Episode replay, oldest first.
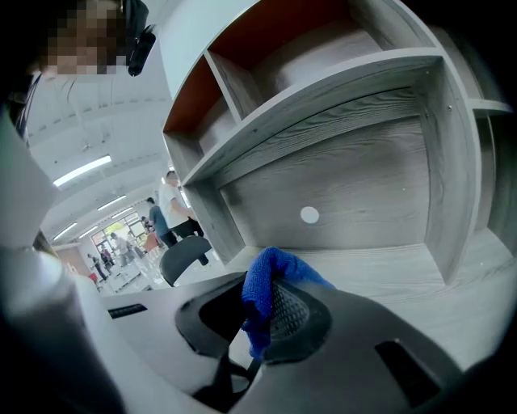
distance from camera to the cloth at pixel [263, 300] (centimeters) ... 7
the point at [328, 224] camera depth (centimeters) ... 29
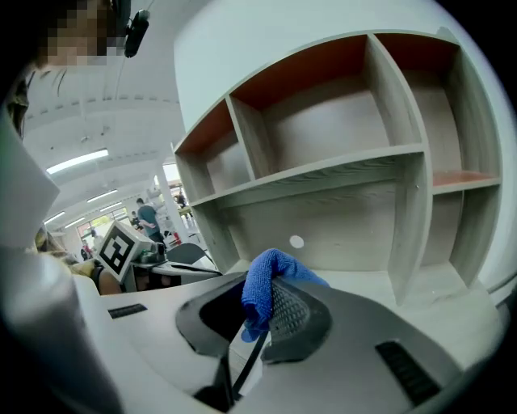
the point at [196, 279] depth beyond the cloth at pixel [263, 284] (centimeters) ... 7
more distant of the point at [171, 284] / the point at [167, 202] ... point at [167, 202]
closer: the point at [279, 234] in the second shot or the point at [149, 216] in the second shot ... point at [279, 234] in the second shot
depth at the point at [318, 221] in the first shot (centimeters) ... 31
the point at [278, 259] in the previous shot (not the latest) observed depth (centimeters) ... 10
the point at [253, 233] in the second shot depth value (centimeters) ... 49
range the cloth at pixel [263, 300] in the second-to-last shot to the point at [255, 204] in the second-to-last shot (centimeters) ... 34
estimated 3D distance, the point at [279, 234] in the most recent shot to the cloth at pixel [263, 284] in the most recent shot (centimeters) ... 36
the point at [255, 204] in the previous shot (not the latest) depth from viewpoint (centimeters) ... 41
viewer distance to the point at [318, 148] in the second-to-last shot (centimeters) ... 23
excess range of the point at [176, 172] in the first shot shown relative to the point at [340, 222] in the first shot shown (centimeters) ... 8
